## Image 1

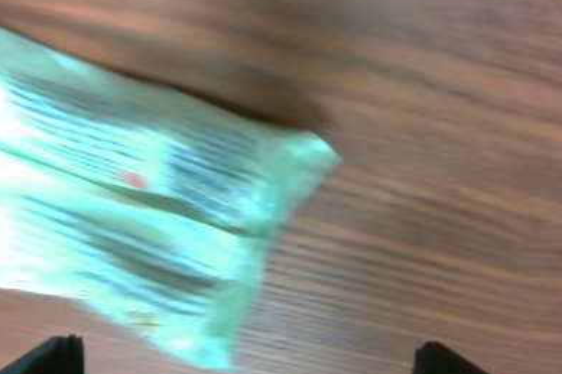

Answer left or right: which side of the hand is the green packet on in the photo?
Left.
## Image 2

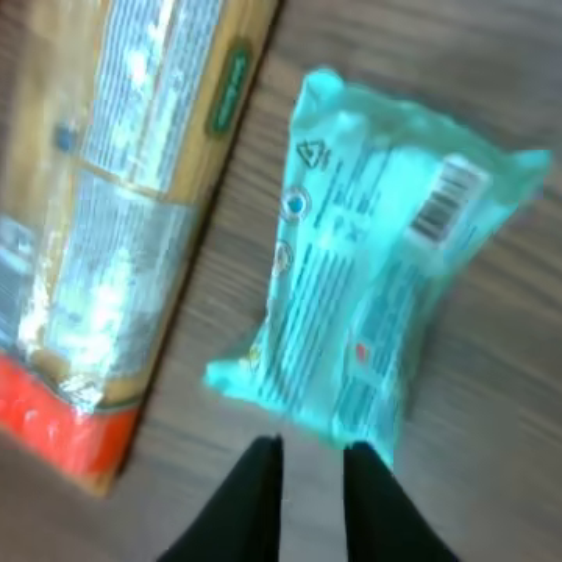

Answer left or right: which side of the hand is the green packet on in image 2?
Right.
